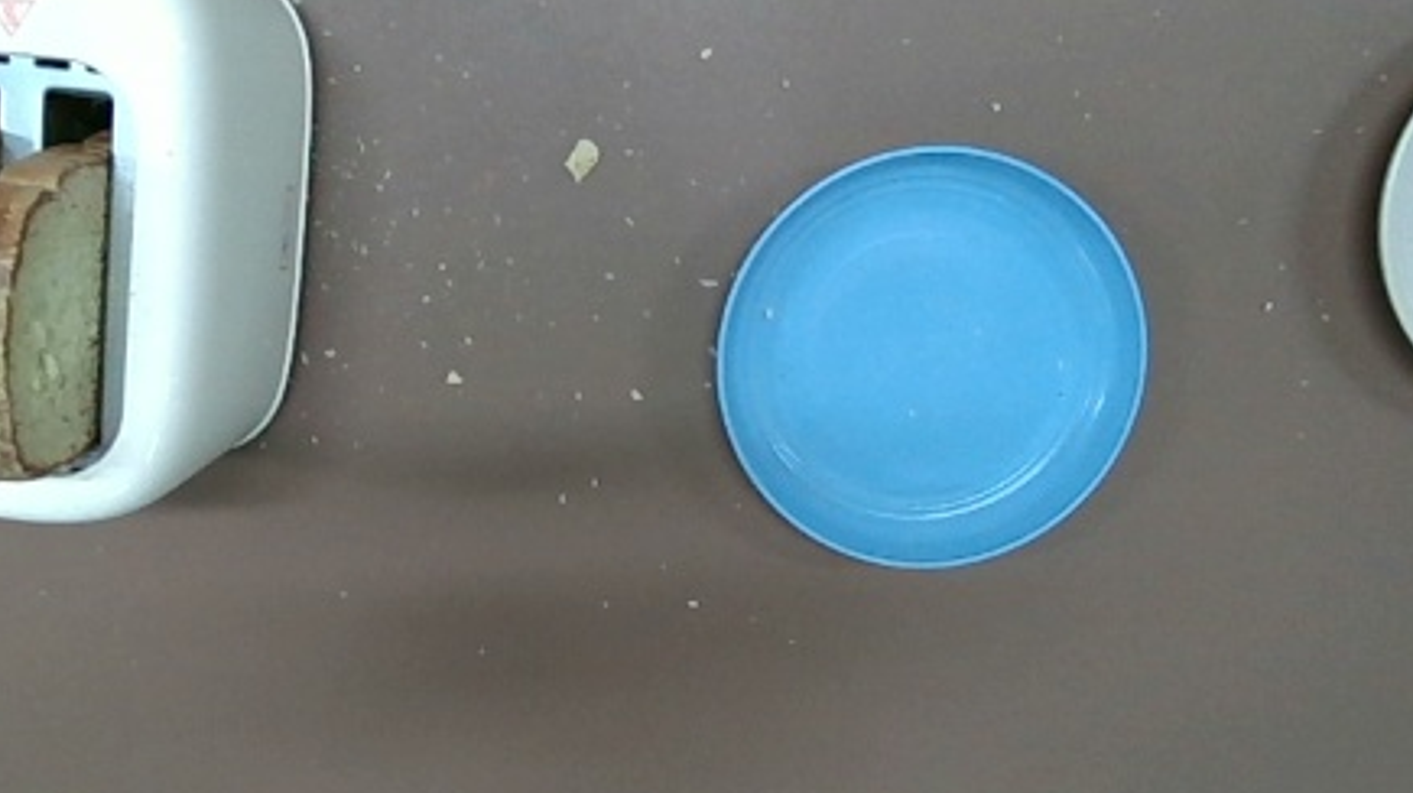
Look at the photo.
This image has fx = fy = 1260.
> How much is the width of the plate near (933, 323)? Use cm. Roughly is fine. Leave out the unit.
20
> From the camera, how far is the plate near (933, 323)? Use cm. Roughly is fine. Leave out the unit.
60
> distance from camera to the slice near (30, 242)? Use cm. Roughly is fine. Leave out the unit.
39
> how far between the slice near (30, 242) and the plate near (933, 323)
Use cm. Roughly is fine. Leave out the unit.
40
